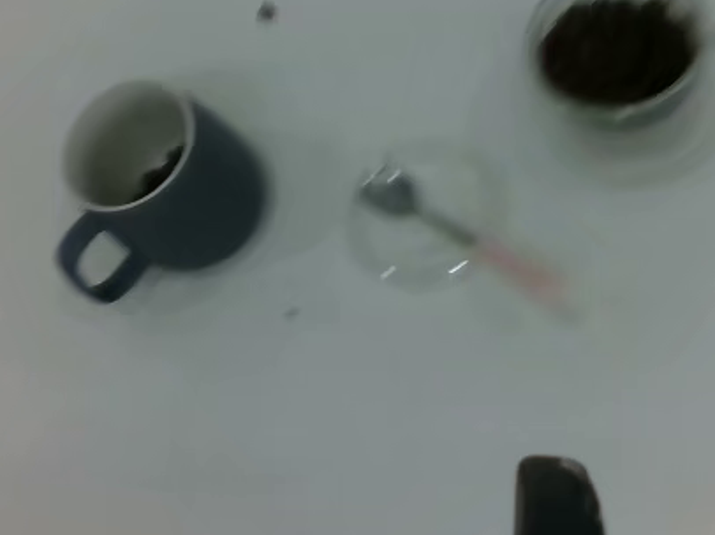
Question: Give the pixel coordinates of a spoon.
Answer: (467, 241)

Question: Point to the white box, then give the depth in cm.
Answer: Can't see any white box.

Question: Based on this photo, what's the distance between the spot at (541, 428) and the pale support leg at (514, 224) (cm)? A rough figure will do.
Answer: No pale support leg in this image.

